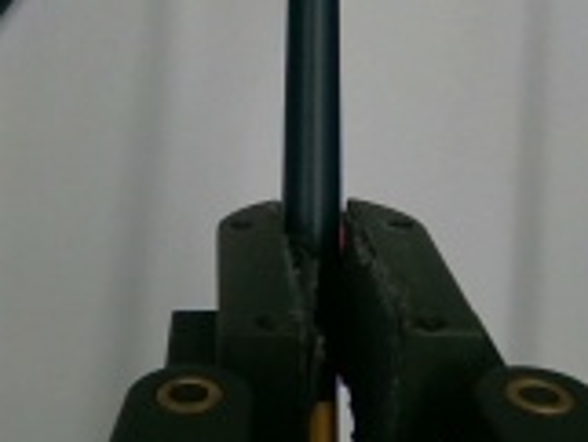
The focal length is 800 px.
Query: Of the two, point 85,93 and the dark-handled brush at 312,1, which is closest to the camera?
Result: That would be the dark-handled brush at 312,1.
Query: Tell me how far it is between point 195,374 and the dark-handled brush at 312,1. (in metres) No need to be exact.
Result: Approximately 0.05 metres.
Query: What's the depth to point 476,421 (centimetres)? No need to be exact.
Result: 7 centimetres.
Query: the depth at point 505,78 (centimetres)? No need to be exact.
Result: Around 24 centimetres.
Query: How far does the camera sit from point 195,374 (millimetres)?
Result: Estimated at 70 millimetres.
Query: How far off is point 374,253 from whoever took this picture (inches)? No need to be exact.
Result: 3 inches.
